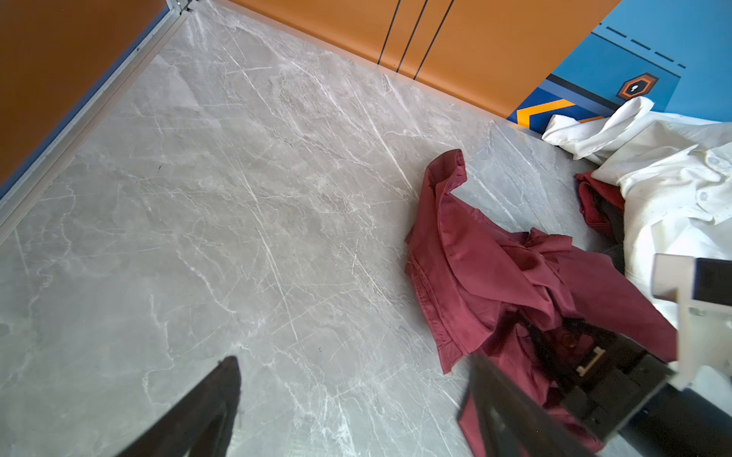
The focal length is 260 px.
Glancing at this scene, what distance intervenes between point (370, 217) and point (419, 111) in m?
0.213

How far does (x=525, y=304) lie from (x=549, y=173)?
1.050 ft

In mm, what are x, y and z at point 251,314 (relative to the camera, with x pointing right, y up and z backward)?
(-106, -84, -256)

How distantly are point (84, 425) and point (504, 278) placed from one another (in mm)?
372

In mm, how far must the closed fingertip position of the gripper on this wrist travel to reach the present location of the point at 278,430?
194

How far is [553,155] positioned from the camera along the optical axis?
0.479 m

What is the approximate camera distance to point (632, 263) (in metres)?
0.345

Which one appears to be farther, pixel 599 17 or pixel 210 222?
pixel 599 17

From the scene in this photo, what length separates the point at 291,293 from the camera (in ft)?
0.895

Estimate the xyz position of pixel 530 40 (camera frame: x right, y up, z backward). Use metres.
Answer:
(0.270, 0.268, -0.399)

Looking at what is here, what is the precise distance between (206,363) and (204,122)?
259 millimetres

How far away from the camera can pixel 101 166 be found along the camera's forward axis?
0.890ft

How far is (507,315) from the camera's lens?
0.298 meters

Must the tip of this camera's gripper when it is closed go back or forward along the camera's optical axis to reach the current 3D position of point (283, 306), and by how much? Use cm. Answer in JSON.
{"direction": "forward", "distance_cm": 17.2}

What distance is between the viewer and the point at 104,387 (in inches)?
8.27

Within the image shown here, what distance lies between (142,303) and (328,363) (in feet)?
0.597

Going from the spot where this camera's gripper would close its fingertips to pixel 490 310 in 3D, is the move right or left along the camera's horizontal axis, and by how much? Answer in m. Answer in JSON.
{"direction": "right", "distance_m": 0.133}

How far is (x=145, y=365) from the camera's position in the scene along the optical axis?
8.72 inches

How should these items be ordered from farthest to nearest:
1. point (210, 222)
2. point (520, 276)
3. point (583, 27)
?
point (583, 27) > point (210, 222) > point (520, 276)

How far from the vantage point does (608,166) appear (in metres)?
0.406

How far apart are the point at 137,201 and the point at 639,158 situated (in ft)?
2.221

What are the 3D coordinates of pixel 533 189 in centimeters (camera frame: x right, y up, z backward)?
(29.5, 5.4, -42.9)

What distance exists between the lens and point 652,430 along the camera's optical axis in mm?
173

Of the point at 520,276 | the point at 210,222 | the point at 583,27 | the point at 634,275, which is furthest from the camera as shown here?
the point at 583,27

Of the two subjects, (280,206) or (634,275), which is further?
(634,275)

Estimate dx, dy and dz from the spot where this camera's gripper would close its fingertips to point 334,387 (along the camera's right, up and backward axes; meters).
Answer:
(-0.022, -0.099, -0.157)
